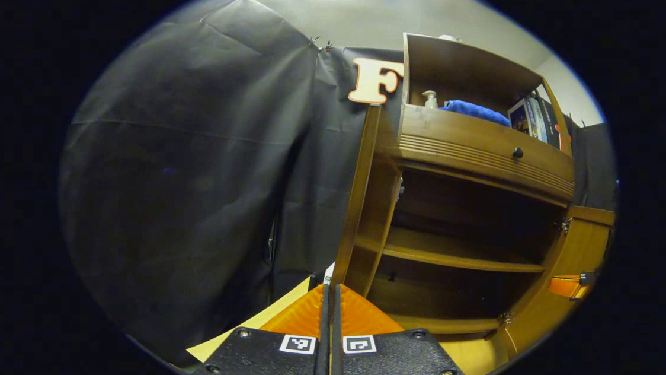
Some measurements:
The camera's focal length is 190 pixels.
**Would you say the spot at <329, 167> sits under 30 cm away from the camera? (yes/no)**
no

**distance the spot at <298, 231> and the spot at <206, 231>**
Roughly 33.3 cm in a straight line.

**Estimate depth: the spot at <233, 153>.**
About 50.2 cm from the camera.

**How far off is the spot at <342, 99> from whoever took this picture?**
It's 69.3 cm away.

